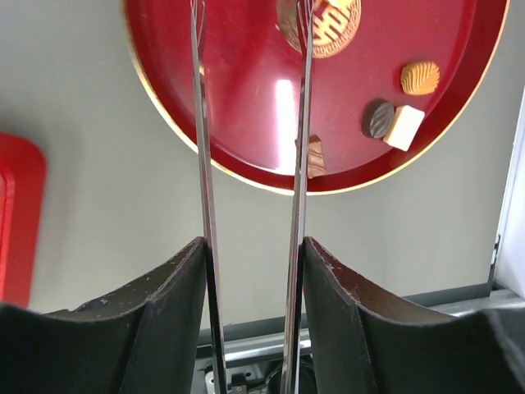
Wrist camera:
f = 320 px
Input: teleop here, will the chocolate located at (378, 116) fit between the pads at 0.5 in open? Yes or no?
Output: no
